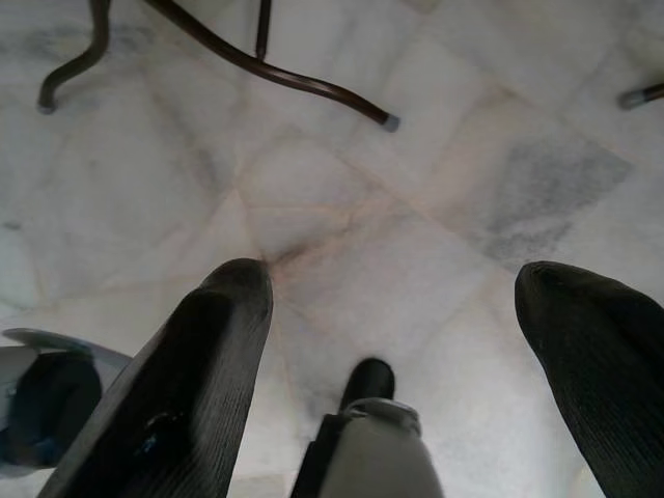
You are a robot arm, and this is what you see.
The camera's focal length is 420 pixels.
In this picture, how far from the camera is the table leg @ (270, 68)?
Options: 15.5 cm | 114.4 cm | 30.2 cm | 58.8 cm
58.8 cm
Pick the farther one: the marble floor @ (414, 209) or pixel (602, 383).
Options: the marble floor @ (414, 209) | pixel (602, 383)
the marble floor @ (414, 209)
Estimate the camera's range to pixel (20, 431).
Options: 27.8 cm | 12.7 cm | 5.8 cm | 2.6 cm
27.8 cm
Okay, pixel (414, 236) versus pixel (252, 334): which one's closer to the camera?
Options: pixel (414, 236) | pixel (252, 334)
pixel (252, 334)
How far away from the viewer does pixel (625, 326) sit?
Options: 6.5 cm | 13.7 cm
6.5 cm
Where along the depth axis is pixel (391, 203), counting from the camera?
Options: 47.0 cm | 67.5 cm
67.5 cm
